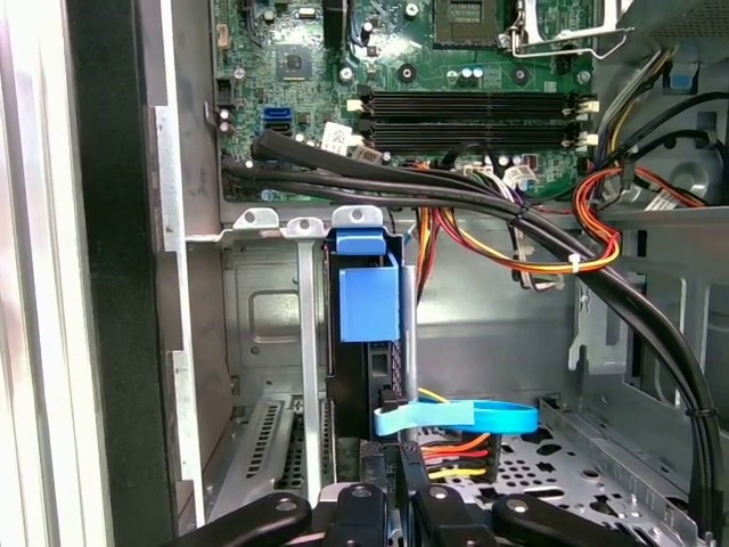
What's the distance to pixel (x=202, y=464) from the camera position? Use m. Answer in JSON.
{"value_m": 0.152}
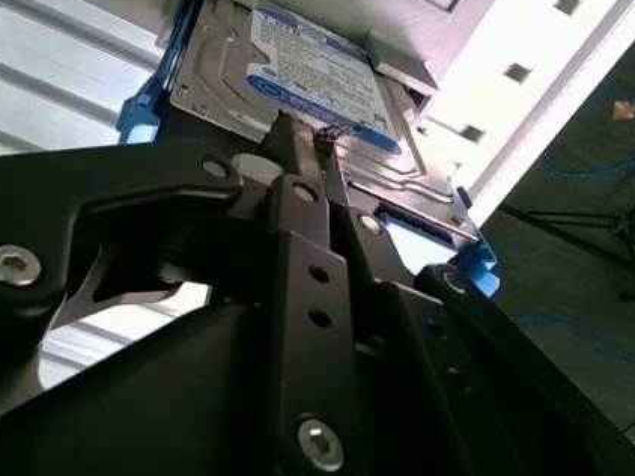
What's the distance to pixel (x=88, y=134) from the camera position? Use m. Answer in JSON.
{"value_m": 0.319}
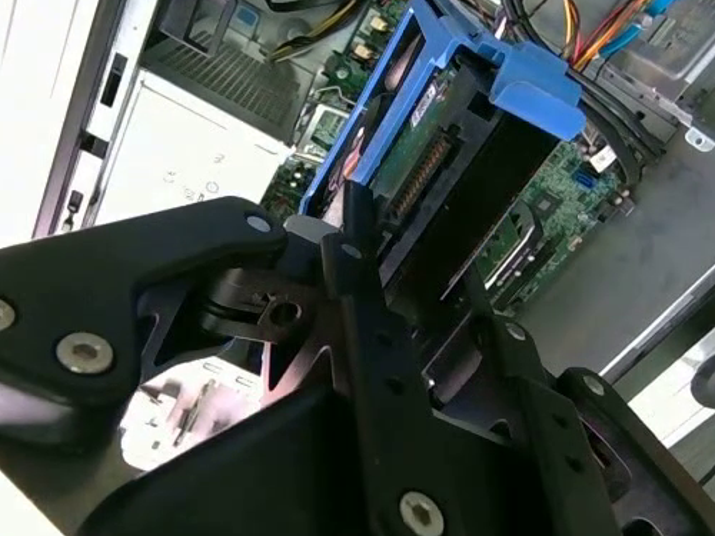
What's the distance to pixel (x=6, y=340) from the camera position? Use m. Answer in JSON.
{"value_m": 0.064}
